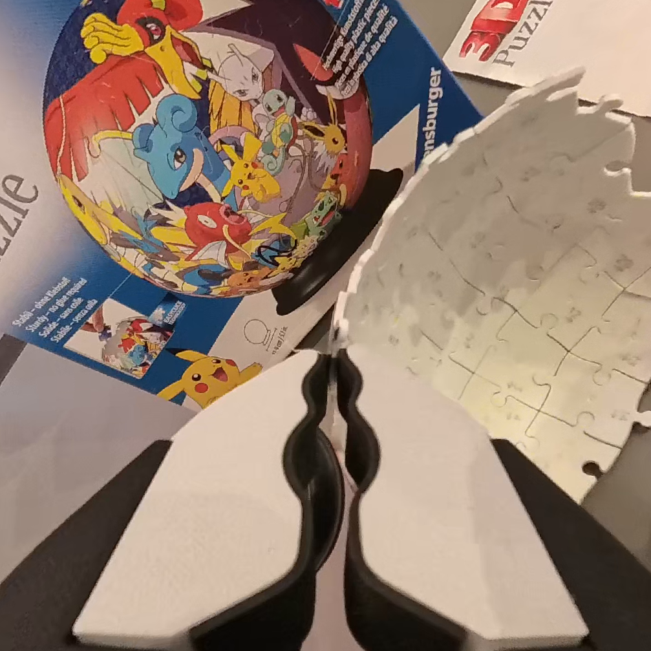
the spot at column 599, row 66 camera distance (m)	0.227
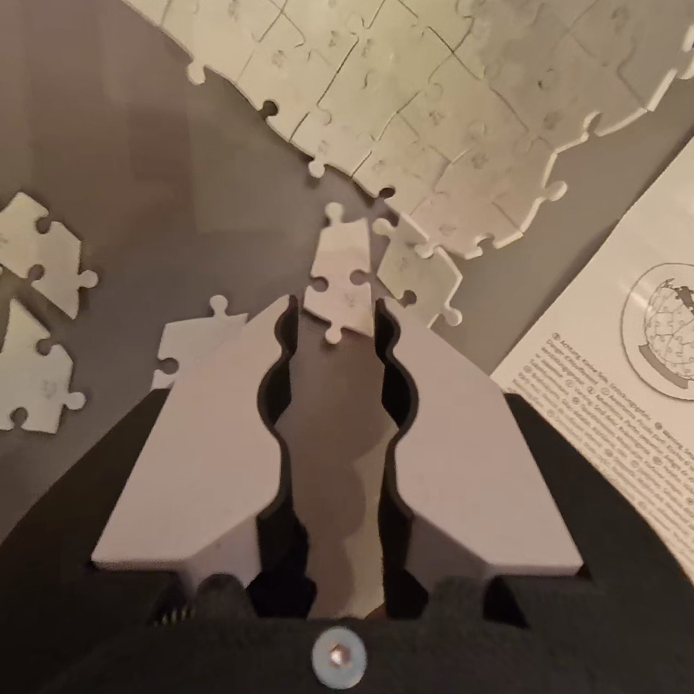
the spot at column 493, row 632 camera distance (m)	0.052
